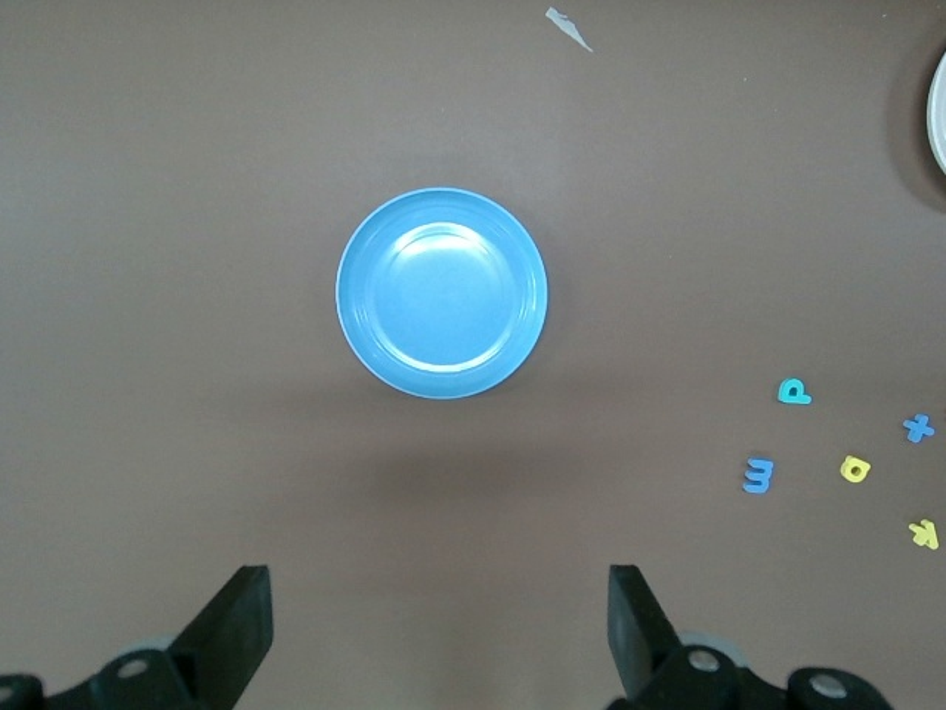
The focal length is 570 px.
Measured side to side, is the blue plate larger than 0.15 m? Yes.
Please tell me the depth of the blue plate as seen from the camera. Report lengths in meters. 0.554
